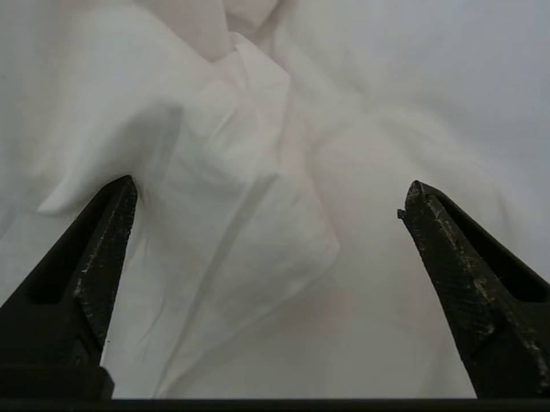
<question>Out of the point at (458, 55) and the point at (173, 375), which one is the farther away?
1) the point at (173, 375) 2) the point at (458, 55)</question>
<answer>2</answer>
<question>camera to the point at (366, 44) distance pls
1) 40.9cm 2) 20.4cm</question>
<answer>2</answer>
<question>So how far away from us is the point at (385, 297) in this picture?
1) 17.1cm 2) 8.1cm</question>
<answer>1</answer>
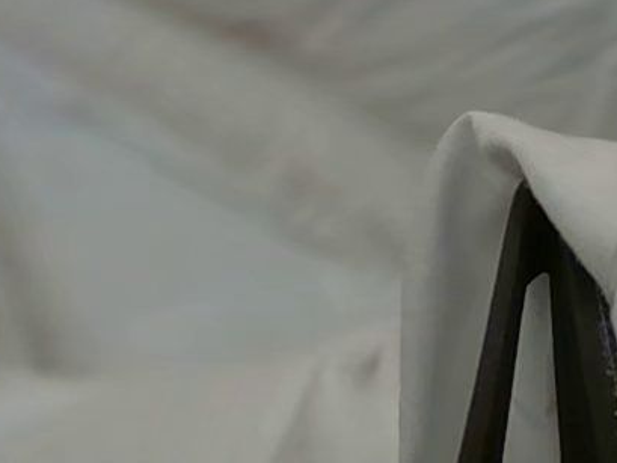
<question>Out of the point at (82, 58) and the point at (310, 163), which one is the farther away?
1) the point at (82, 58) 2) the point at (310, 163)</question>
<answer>1</answer>
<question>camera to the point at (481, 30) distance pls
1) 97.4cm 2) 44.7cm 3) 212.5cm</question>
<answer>2</answer>
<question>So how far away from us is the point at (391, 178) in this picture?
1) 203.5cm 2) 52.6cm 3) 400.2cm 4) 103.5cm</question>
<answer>2</answer>
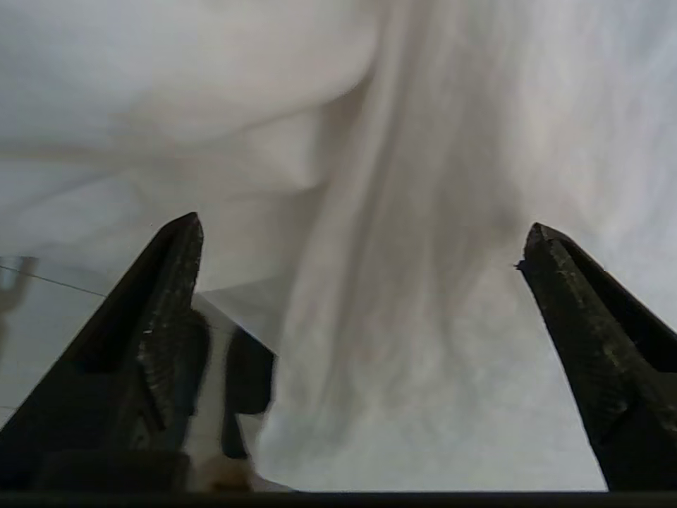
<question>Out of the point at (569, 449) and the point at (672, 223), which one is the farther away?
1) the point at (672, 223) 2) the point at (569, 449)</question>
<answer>2</answer>
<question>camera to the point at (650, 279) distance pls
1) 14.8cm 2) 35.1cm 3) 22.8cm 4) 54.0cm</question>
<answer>1</answer>
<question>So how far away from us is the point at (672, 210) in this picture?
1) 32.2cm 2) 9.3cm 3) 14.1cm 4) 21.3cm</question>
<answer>3</answer>
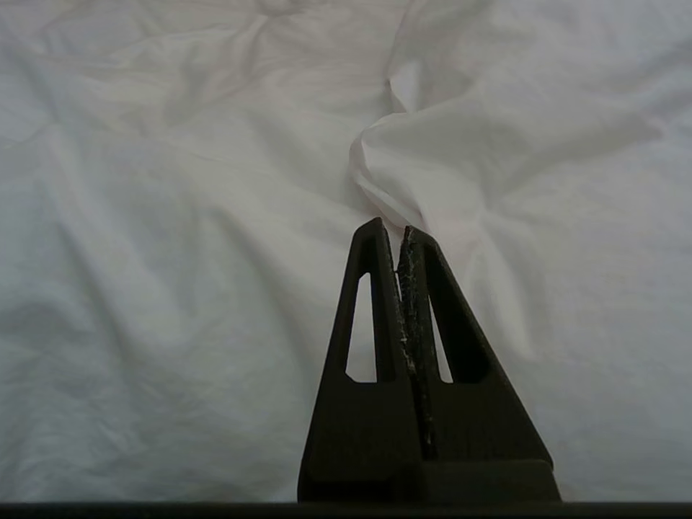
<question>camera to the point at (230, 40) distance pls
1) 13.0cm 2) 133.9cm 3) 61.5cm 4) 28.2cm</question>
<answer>3</answer>
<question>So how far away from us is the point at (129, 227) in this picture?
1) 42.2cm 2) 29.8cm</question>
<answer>2</answer>
